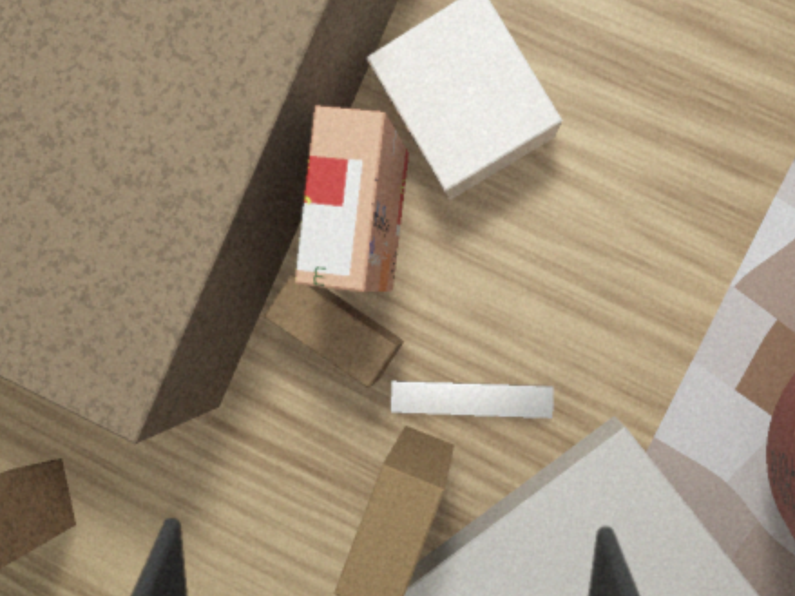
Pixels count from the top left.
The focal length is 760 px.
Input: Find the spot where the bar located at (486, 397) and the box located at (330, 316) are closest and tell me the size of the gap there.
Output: 5 millimetres
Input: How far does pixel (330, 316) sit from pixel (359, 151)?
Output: 76 millimetres
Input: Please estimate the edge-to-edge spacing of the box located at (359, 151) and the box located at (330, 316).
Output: 4 millimetres
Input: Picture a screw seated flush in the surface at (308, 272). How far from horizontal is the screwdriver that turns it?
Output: 89°
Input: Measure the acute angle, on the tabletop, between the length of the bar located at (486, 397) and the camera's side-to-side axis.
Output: 1°
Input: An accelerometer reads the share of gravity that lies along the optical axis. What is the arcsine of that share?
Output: 83°
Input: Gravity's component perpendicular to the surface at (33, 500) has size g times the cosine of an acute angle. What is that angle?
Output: 90°
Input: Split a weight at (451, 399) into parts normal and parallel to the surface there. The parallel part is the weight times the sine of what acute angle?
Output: 0°
